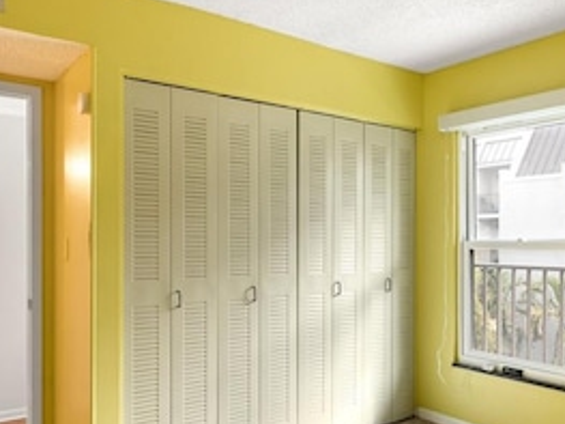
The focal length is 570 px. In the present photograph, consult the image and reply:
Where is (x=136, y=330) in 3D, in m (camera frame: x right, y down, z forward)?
(-0.72, 0.60, 2.84)

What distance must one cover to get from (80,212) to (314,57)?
1666 mm

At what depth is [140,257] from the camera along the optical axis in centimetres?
287

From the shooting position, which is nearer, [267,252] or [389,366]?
[267,252]

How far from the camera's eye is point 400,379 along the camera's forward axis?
3.94 meters

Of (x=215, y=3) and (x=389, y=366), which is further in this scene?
(x=389, y=366)

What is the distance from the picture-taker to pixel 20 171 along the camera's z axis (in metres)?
4.40

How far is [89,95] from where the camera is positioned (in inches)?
109

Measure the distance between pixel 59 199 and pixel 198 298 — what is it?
976 millimetres

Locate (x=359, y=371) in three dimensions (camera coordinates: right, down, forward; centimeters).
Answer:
(52, 107, 371)

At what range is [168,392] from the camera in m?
2.92

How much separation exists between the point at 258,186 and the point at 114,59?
1001 mm

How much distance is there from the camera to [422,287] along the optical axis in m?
4.03

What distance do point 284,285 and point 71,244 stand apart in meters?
1.19

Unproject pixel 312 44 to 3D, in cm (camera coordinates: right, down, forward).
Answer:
(19, -102, 353)

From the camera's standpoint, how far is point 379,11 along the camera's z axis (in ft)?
9.96

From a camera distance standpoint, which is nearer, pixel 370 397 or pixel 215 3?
pixel 215 3

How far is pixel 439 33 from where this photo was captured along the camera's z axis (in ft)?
10.9

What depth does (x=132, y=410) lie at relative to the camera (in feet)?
9.22

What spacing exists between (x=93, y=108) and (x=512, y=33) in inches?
92.8

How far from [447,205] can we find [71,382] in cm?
258
